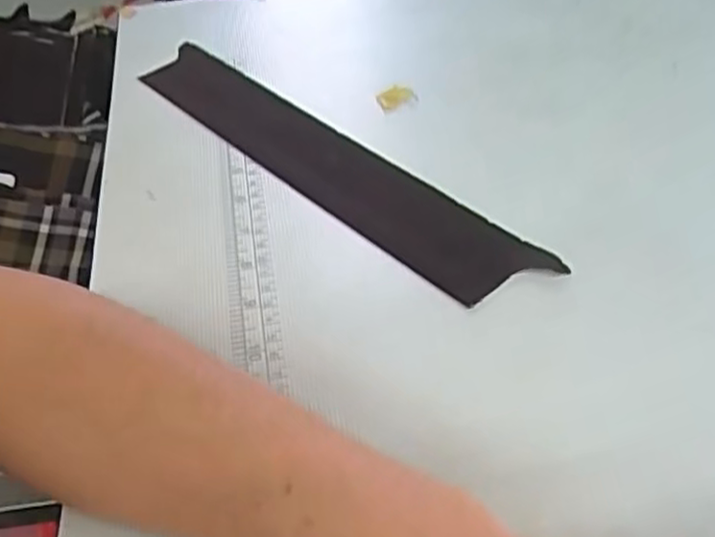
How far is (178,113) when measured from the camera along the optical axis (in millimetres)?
427

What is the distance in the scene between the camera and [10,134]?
1.799 ft

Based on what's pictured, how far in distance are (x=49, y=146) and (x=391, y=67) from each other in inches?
10.67

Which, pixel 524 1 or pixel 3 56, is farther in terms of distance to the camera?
pixel 3 56

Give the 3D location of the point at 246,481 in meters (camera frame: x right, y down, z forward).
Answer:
(-0.034, 0.065, 0.214)

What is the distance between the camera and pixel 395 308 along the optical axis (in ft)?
1.043

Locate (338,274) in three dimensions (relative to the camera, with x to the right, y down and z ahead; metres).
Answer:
(-0.009, 0.003, 0.333)

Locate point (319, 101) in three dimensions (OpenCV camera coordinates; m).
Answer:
(-0.030, -0.130, 0.552)

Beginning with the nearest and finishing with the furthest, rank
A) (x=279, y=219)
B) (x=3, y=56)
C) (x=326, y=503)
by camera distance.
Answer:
1. (x=326, y=503)
2. (x=279, y=219)
3. (x=3, y=56)

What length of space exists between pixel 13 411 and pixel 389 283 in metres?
0.164

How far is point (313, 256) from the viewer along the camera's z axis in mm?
341

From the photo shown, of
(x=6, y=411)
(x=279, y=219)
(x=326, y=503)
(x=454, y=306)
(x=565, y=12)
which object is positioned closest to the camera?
(x=326, y=503)

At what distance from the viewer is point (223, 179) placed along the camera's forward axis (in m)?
0.385

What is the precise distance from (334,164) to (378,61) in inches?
5.54

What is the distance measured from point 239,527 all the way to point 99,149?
0.416m

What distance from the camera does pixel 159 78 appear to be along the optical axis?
46.8cm

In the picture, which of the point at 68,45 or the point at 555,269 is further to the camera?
the point at 68,45

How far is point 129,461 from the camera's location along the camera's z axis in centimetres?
22.2

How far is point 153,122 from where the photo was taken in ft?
1.397

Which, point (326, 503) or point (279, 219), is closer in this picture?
point (326, 503)

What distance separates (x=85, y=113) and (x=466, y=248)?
40.1 centimetres

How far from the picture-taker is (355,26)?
19.15 inches

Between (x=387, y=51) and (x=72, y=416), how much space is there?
359 millimetres
